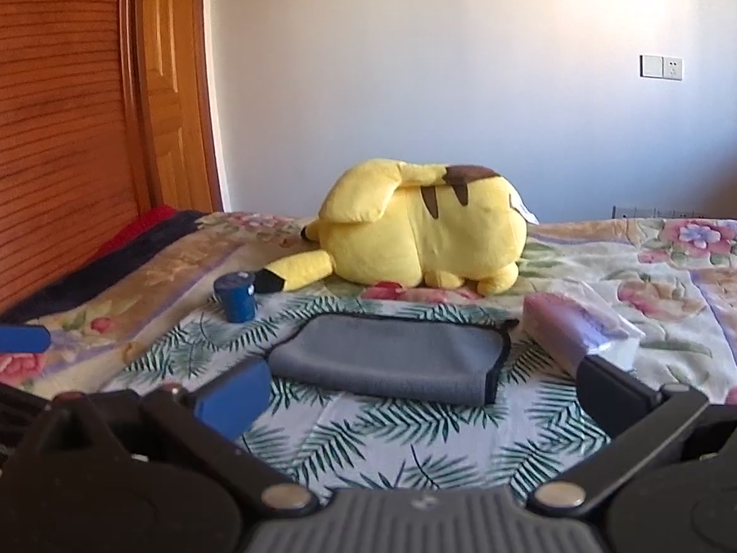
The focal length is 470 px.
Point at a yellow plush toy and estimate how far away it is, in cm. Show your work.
Pixel: (439, 225)
Edges: (394, 281), (395, 161)
Apparent span = √((395 − 394)² + (281 − 161)²) = 120 px
Physical span ≈ 21.4 cm
Distance = focal length × physical span / apparent span = 470 × 21.4 / 120 = 83.8 cm
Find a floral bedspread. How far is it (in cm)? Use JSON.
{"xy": [683, 282], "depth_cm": 78.5}
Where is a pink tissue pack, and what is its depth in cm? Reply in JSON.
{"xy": [568, 319], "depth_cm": 55.2}
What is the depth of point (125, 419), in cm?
7.6
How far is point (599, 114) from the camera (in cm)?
160.2
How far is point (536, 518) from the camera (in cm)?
5.2
